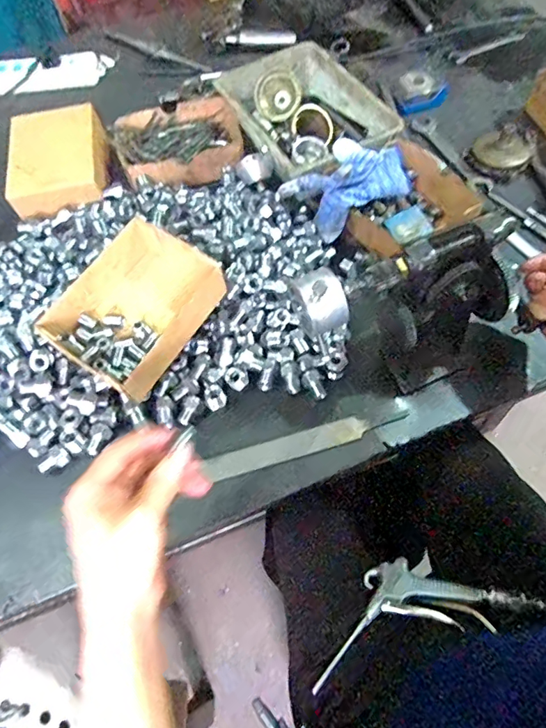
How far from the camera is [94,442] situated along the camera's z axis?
47.5 centimetres

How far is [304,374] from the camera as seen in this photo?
19.59 inches

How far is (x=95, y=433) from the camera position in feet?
1.569

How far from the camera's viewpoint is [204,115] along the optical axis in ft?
2.357

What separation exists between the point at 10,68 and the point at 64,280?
1.691 feet

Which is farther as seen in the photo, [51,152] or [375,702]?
[51,152]

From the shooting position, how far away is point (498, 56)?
0.816 m

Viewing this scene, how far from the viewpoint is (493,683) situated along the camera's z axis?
1.487 ft

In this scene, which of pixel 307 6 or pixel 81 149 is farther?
pixel 307 6

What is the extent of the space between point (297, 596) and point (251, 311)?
1.160 ft

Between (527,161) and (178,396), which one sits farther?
(527,161)

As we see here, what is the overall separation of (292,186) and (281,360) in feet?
0.754

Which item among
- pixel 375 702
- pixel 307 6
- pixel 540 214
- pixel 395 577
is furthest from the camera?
pixel 307 6

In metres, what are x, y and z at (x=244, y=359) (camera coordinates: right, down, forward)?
(-0.030, -0.005, 0.498)

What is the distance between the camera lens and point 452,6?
34.89 inches

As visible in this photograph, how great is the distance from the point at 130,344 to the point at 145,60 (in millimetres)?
643

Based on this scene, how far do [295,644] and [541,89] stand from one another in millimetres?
818

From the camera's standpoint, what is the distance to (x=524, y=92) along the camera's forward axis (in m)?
0.723

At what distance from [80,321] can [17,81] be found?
60.2 centimetres

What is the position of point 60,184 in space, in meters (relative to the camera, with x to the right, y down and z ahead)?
(-0.281, -0.238, 0.629)

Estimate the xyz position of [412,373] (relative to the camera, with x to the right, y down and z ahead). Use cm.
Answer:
(15.0, 1.0, 50.9)

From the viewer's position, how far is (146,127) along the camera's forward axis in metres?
0.695

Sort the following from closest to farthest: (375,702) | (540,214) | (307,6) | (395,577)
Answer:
(375,702) → (395,577) → (540,214) → (307,6)
